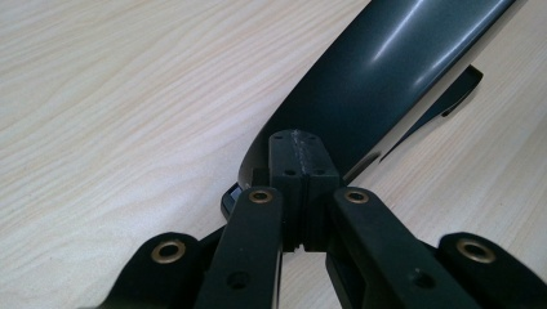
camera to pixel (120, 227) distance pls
Pixel (120, 227) sits about 6.5 inches away.
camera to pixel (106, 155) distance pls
Pixel (106, 155) sits about 7.2 inches away.
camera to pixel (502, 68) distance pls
Pixel (502, 68) sits about 9.9 inches away.
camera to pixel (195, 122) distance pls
Pixel (195, 122) sits about 7.9 inches away.
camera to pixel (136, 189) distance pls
Pixel (136, 189) sits about 6.9 inches away.
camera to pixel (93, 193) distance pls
Pixel (93, 193) sits about 6.7 inches away.
